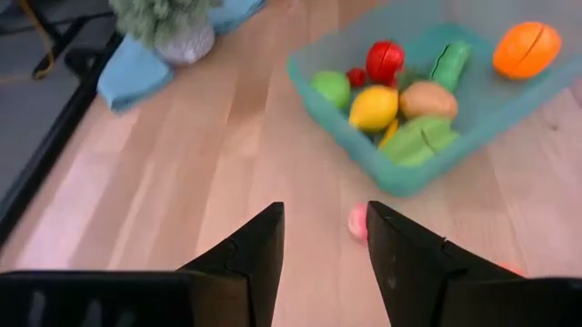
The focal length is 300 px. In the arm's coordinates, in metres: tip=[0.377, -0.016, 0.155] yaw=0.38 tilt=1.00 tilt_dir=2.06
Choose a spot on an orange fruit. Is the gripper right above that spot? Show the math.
Orange fruit: at (528, 48)
Spot straight below the gripper: (341, 305)
Offset right in the picture ≈ 0.206 m
Offset up in the picture ≈ 0.215 m
Picture right, in the arm's axes = (cos(yaw), sin(yaw)) = (cos(0.38), sin(0.38)) = (0.929, 0.371)
Picture up, in the arm's axes = (-sin(yaw), cos(yaw)) = (-0.371, 0.929)
Move = offset right × picture right + offset up × picture up = 0.206 × (0.929, 0.371) + 0.215 × (-0.371, 0.929) = (0.112, 0.276) m
New position = tip + move = (0.377, -0.016) + (0.112, 0.276) = (0.489, 0.260) m
Distance to move = √(0.112² + 0.276²) = 0.298 m
Lined up (within 0.02 m)? 0.298 ≥ 0.02, so no
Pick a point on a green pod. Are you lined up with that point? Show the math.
Green pod: at (453, 58)
Spot straight below the gripper: (341, 305)
Offset right in the picture ≈ 0.148 m
Offset up in the picture ≈ 0.240 m
Picture right, in the arm's axes = (cos(yaw), sin(yaw)) = (cos(0.38), sin(0.38)) = (0.929, 0.371)
Picture up, in the arm's axes = (-sin(yaw), cos(yaw)) = (-0.371, 0.929)
Move = offset right × picture right + offset up × picture up = 0.148 × (0.929, 0.371) + 0.240 × (-0.371, 0.929) = (0.048, 0.278) m
New position = tip + move = (0.377, -0.016) + (0.048, 0.278) = (0.425, 0.262) m
Distance to move = √(0.048² + 0.278²) = 0.282 m
Lined up (within 0.02 m)? 0.282 ≥ 0.02, so no
